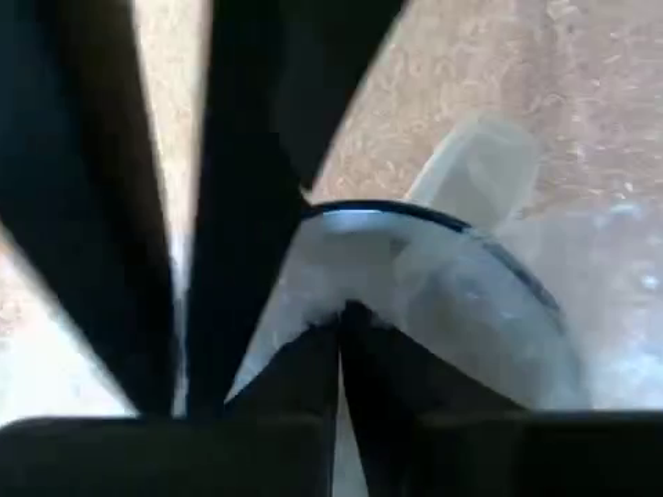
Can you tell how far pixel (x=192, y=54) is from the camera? 7 inches
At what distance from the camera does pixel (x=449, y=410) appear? 2 inches
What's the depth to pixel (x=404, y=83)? 7 inches
